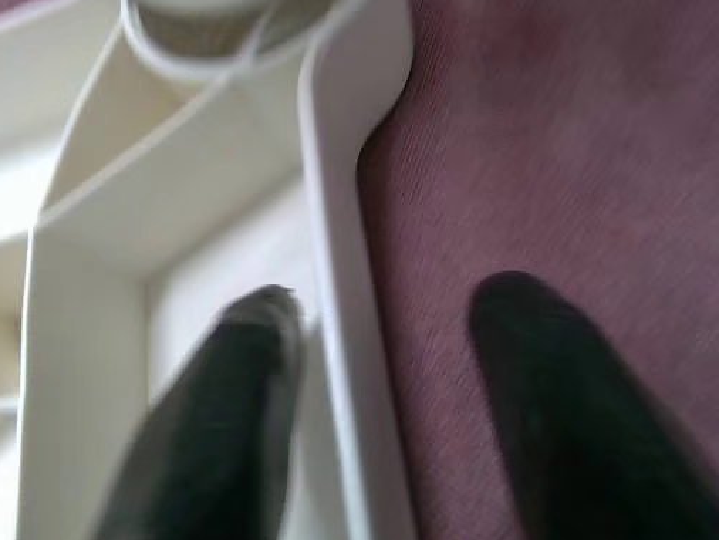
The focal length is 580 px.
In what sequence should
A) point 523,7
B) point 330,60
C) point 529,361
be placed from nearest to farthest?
point 529,361
point 330,60
point 523,7

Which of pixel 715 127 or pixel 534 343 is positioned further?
pixel 715 127

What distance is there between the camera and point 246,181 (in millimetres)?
135

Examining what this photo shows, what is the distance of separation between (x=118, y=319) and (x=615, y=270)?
11.2cm

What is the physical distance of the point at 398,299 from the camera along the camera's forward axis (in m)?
0.129

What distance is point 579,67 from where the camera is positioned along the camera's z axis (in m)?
0.133

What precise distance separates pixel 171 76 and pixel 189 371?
0.075 meters

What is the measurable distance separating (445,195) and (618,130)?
0.039 metres

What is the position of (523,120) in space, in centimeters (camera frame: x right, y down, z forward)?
(3.7, -3.4, 13.3)

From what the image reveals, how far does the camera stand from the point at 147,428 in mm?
68

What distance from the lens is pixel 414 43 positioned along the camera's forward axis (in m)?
0.147

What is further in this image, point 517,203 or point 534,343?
point 517,203

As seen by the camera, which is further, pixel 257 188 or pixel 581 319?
pixel 257 188

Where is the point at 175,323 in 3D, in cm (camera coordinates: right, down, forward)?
(-4.6, 1.3, 14.1)

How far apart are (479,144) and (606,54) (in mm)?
35

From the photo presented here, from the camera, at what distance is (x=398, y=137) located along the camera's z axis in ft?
0.460

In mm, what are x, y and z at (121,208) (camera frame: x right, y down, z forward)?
(-55, -14, 132)

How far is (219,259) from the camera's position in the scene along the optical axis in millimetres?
140

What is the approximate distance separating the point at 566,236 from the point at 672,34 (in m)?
0.054

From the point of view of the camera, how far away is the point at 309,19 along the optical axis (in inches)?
4.37

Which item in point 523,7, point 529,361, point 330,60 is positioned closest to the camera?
point 529,361

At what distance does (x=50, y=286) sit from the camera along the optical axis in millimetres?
123
